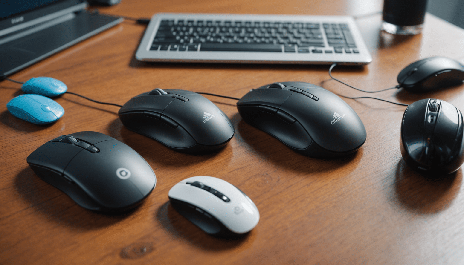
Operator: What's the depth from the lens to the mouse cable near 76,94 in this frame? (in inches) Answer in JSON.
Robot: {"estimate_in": 18.7}
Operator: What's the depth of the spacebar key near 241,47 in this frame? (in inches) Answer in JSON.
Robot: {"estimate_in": 21.0}
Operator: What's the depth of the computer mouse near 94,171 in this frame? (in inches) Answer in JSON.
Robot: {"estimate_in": 13.2}
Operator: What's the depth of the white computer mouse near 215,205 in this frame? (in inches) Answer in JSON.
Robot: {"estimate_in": 12.4}
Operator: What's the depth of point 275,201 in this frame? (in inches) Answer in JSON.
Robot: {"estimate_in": 13.6}
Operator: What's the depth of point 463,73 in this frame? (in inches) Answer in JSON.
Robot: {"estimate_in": 18.4}
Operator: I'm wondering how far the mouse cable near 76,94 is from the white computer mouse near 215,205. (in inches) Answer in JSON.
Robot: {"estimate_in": 10.0}
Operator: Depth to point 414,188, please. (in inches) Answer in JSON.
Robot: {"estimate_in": 13.8}
